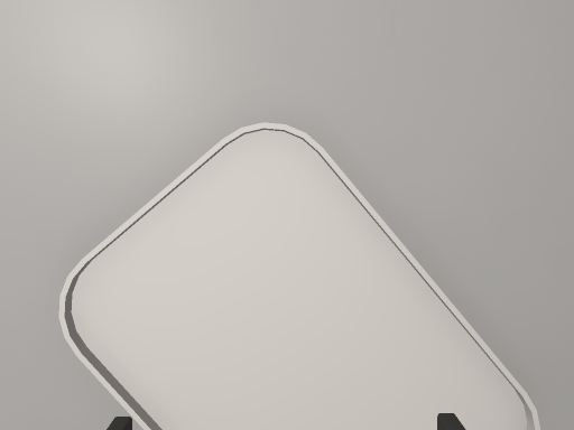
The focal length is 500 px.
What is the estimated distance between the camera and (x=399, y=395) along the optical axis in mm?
229

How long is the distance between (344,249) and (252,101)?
0.077 m

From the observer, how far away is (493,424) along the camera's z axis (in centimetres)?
23.1

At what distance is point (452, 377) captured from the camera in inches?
9.01

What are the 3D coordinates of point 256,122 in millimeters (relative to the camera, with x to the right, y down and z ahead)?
(-14, -41, 221)

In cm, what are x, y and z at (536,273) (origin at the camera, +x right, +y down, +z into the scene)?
(11.5, 2.7, 22.9)

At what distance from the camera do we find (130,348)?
224 mm

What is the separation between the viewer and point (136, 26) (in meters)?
0.217

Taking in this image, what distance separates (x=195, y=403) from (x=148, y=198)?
9.6 centimetres

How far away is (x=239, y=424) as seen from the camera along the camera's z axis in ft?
0.749

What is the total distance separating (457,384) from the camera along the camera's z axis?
22.9cm

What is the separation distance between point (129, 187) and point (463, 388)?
0.583ft

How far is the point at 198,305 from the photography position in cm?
22.4

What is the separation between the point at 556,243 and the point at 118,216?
0.200 m
